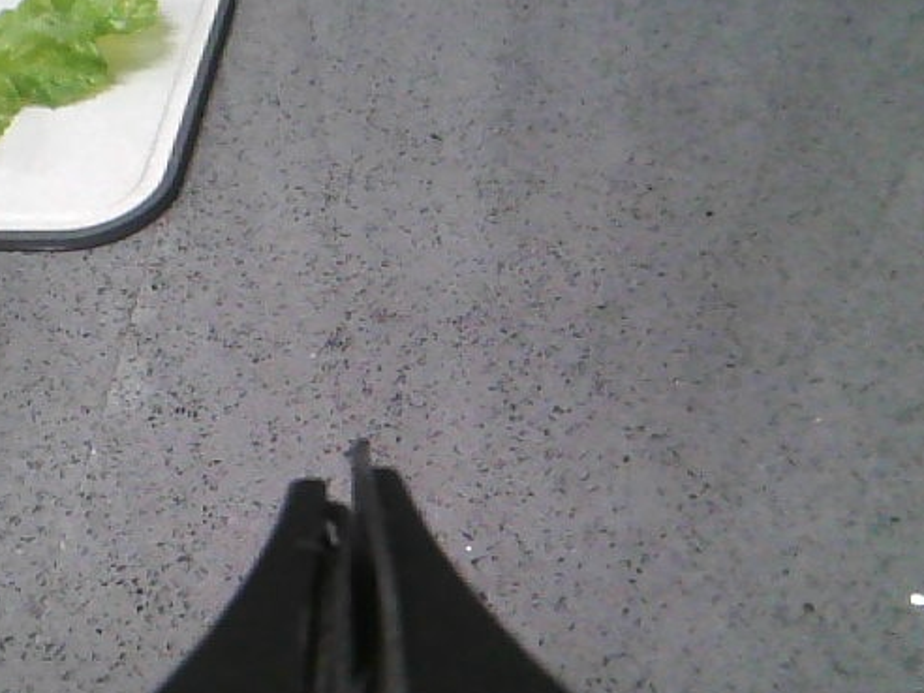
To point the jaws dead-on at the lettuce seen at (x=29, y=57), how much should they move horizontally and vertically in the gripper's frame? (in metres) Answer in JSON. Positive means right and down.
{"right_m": -0.159, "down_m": -0.018}
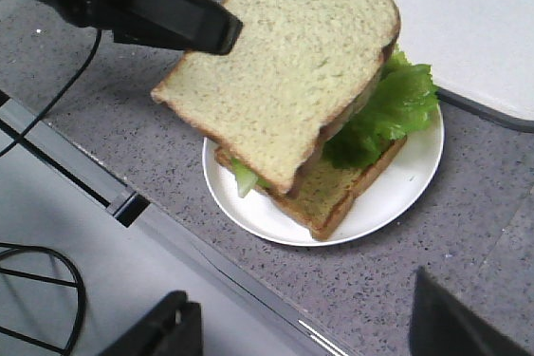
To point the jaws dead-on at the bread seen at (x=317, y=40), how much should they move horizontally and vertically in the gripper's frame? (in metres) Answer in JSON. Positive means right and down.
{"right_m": 0.009, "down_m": -0.059}
